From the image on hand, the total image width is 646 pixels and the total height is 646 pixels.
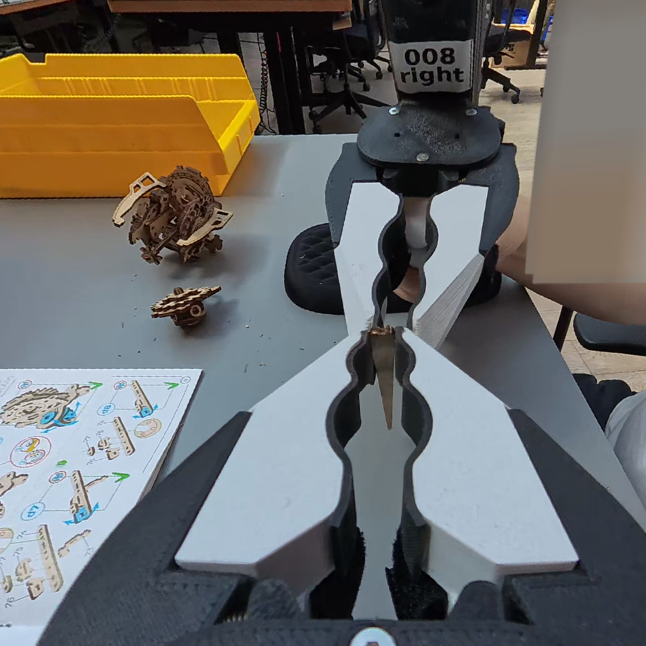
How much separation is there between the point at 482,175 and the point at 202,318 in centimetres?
23.3

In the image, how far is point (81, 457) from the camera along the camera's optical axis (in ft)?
0.812

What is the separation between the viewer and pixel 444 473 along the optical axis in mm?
73

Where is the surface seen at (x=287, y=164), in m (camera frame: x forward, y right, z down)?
(0.592, -0.039, -0.207)

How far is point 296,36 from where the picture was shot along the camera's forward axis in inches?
123.07

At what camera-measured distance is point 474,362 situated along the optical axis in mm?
276

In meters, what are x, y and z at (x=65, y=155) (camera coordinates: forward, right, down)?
(0.501, -0.260, -0.168)

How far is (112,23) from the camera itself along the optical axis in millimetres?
3901

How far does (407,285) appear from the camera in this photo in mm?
252

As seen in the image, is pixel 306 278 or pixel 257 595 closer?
pixel 257 595

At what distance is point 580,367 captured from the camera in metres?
1.203

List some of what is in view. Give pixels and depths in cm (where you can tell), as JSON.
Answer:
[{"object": "wooden gear assembly", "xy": [170, 220]}, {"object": "yellow bin", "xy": [83, 125], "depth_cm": 47.7}, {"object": "wooden stick", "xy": [386, 383]}, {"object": "grey table", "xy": [31, 283], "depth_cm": 40.4}]

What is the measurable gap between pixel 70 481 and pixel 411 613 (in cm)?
19.0

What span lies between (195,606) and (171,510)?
0.020 meters

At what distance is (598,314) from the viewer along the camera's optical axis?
14.47 inches

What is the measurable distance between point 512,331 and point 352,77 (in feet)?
14.310
